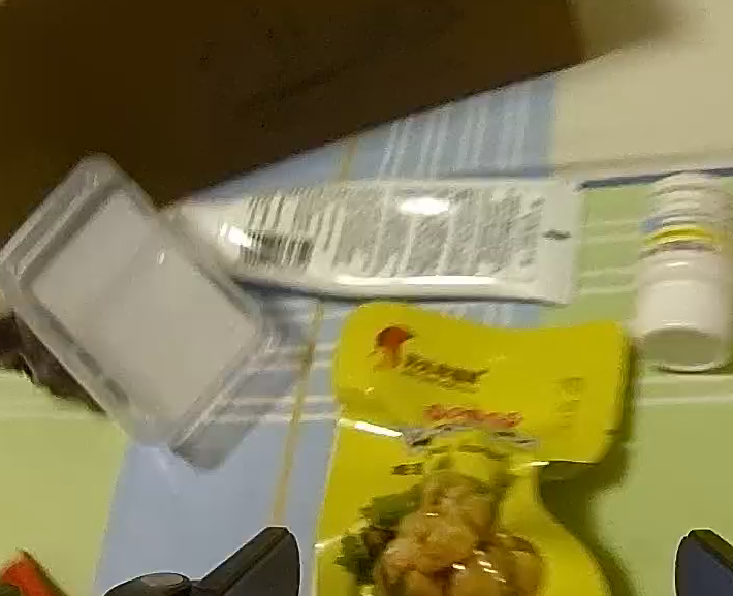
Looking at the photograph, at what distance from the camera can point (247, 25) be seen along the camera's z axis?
238 mm

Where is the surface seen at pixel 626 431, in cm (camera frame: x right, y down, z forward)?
(6.6, 3.4, 18.7)

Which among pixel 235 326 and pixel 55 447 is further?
pixel 55 447

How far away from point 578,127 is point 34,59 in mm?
185

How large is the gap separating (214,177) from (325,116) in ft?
0.18

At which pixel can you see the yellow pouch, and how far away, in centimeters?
[475,522], 17.3 centimeters

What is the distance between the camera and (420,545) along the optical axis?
0.18 m

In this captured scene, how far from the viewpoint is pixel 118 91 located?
0.841ft

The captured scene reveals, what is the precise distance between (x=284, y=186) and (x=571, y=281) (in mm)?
121

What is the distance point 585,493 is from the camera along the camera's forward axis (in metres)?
0.18

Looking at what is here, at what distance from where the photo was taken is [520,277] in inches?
8.72

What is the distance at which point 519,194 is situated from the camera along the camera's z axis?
0.24 m

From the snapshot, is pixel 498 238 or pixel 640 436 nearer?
pixel 640 436

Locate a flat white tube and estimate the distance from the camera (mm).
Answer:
[408,243], 243 mm

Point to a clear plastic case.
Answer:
[139,315]

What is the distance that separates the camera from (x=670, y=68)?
0.24m

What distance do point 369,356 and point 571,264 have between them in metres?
0.06

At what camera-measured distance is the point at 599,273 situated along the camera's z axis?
0.703ft

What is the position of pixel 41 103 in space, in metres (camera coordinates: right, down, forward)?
(-0.119, -0.071, 0.257)

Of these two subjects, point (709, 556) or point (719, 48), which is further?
point (719, 48)

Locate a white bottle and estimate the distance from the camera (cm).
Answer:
(692, 284), 17.4 cm
